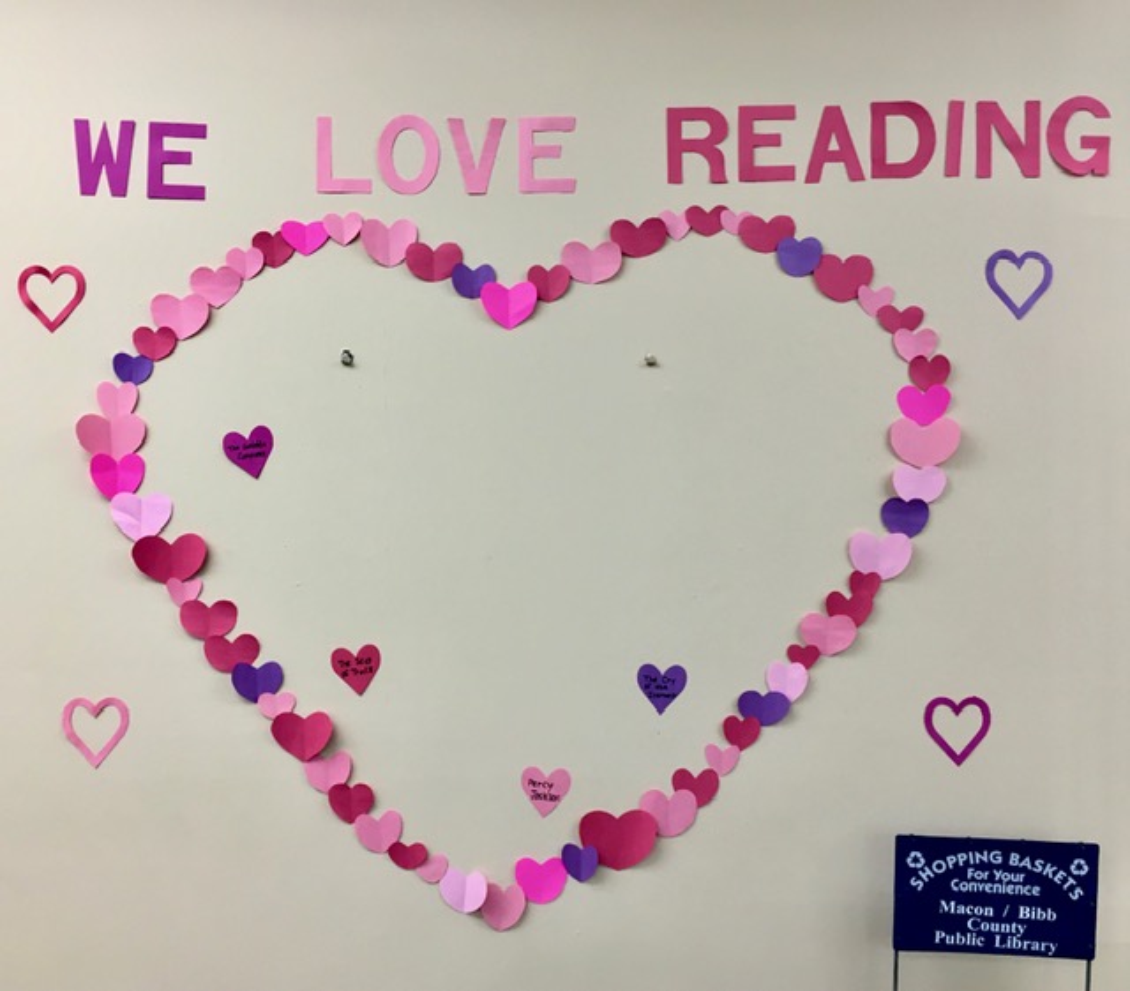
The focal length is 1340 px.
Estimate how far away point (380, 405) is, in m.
2.102
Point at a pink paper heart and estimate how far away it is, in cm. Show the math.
Location: (924, 440)
Edges: (890, 442), (959, 440)
Size in pixels = sqrt((959 - 890)**2 + (442 - 440)**2) = 69 px
True size ~ 10.6 cm
Depth = focal length * true size / size in pixels = 1340 * 10.6 / 69 = 205.9 cm
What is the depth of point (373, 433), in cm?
210.3
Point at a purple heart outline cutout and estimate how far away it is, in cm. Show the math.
Location: (1017, 265)
Edges: (1000, 251), (1035, 304)
Size in pixels = sqrt((1035 - 1000)**2 + (304 - 251)**2) = 64 px
True size ~ 9.8 cm
Depth = focal length * true size / size in pixels = 1340 * 9.8 / 64 = 205.2 cm
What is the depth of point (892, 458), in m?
2.072
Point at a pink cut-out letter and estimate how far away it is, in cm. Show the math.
Location: (1084, 142)
Edges: (1067, 99), (1090, 173)
Size in pixels = sqrt((1090 - 1067)**2 + (173 - 99)**2) = 77 px
True size ~ 11.9 cm
Depth = focal length * true size / size in pixels = 1340 * 11.9 / 77 = 207.1 cm
